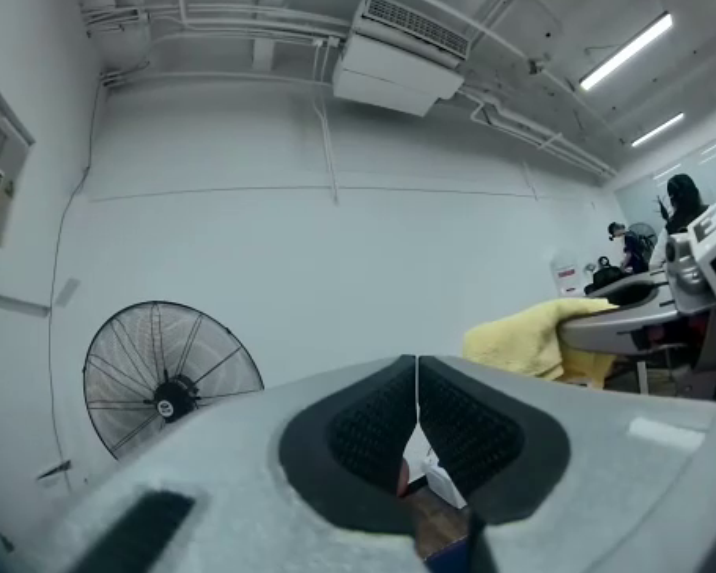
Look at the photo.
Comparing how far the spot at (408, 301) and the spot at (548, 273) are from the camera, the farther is the spot at (548, 273).
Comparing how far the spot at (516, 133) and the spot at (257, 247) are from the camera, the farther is the spot at (516, 133).
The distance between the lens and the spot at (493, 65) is 5.4 feet.
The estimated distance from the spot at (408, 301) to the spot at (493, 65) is 9.3 feet.
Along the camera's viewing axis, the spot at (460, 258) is 5.8 feet out.
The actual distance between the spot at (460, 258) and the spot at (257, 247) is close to 4.8 feet.
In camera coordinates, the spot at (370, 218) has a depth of 5.2 feet.
